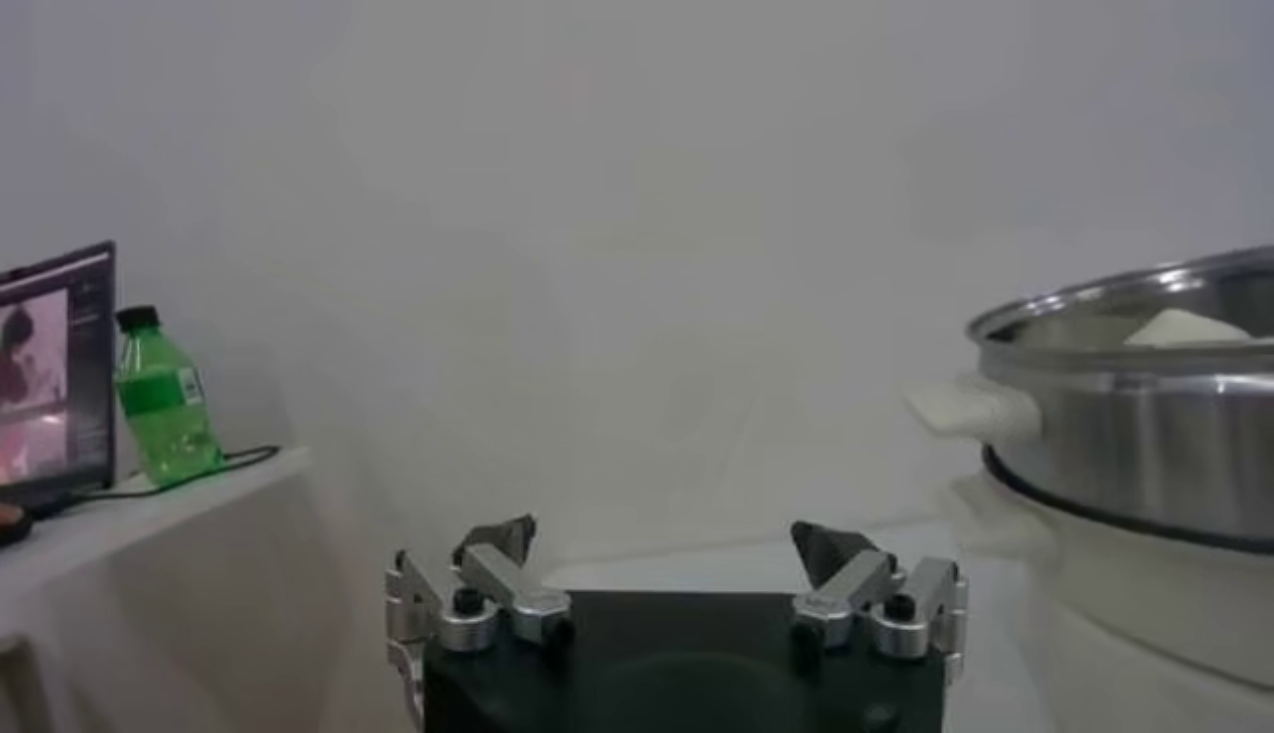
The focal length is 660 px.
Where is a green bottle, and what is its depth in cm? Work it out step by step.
Pixel: (166, 399)
Opposite edges: (131, 306), (189, 476)
Span in the image = sqrt((189 - 131)**2 + (476 - 306)**2) = 180 px
Actual span ~ 16.4 cm
Distance from the camera = focal length * actual span / span in the image = 660 * 16.4 / 180 = 60.1 cm
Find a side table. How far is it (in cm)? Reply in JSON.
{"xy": [140, 518], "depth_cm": 49.9}
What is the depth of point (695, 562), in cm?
67.2
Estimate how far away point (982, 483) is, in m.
0.36
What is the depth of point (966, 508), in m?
0.35
